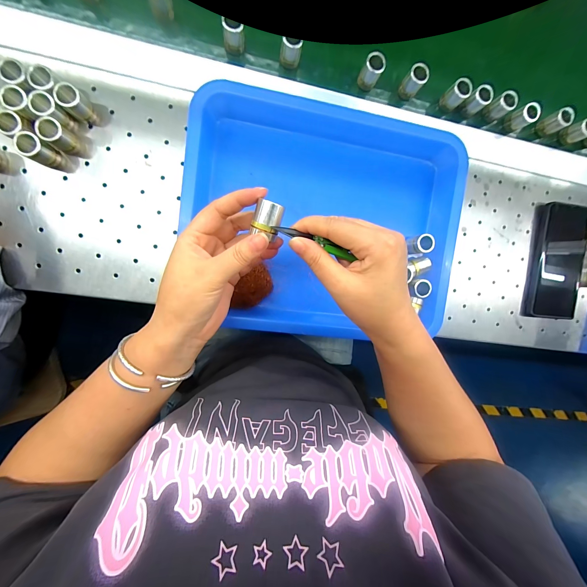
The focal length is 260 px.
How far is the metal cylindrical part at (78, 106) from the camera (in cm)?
26.6
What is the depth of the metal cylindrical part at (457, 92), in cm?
33.5
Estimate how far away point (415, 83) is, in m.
0.32
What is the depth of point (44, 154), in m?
0.26
